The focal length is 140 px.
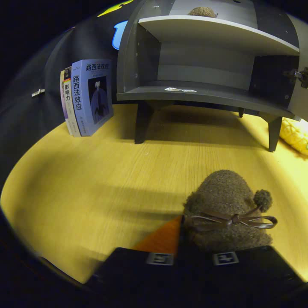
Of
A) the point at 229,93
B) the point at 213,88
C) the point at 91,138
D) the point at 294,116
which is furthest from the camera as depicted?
the point at 91,138

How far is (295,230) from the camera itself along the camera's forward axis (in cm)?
9.0

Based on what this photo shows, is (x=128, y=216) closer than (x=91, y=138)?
Yes

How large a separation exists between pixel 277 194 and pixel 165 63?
533mm

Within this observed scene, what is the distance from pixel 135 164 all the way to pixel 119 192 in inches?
2.65

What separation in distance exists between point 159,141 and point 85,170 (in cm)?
16.5

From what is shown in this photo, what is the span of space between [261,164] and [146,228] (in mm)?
245

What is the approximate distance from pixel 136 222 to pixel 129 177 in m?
0.085

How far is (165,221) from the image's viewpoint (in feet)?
0.505

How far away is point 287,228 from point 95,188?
300 mm

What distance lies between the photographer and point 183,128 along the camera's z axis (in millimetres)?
341

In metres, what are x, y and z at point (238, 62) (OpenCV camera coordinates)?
(0.258, -0.385, 0.325)

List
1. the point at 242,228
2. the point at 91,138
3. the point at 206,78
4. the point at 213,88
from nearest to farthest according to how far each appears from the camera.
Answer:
the point at 242,228, the point at 213,88, the point at 91,138, the point at 206,78

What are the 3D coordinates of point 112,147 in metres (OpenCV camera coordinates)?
(-0.090, -0.015, 0.292)

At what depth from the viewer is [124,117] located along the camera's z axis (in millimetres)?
426

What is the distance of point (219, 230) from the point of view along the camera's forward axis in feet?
0.279

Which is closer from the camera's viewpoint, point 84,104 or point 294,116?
point 294,116

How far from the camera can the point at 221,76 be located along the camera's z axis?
380 mm

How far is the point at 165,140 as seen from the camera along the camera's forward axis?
0.296 meters

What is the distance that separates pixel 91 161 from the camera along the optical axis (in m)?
0.260

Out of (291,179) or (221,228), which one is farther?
(291,179)

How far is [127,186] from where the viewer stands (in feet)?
0.672

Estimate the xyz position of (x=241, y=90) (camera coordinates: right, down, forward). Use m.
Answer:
(0.245, -0.228, 0.323)
